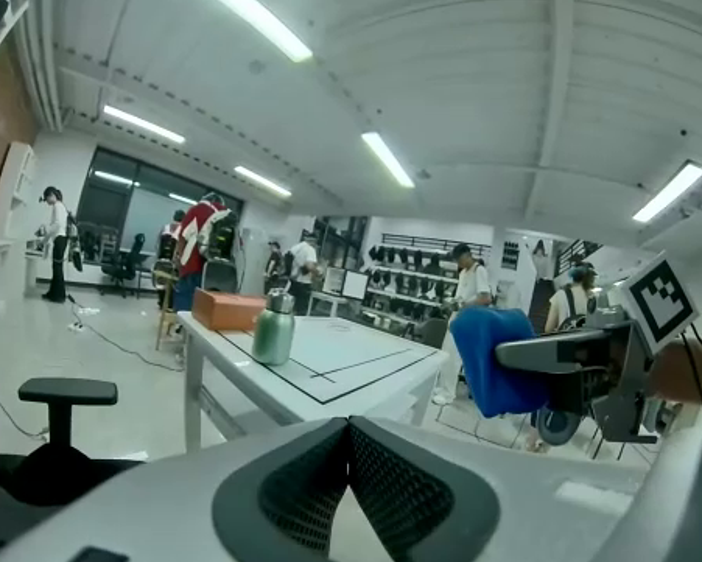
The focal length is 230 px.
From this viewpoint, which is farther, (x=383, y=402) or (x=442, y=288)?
(x=442, y=288)

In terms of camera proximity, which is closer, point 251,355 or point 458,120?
point 251,355

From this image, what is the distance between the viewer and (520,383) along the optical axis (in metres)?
0.182

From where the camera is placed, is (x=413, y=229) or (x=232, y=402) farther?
(x=413, y=229)

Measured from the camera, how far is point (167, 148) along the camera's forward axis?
3754 mm

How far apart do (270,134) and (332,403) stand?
397.2 cm

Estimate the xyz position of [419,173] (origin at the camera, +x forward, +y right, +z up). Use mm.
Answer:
(2895, 889, 1412)

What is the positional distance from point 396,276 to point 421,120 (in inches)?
98.00

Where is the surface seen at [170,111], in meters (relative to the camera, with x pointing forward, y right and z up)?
(2.355, -2.418, 2.356)

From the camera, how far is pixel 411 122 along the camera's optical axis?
242.7cm

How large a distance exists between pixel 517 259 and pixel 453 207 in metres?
1.909

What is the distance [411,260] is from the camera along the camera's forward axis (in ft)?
13.366

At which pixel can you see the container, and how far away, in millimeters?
(273, 327), 415 millimeters

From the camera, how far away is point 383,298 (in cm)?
425.3

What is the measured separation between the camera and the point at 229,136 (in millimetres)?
3163

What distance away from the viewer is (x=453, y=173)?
319.3 cm

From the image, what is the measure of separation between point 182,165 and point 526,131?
5.837m

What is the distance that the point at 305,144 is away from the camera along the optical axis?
3.344 m
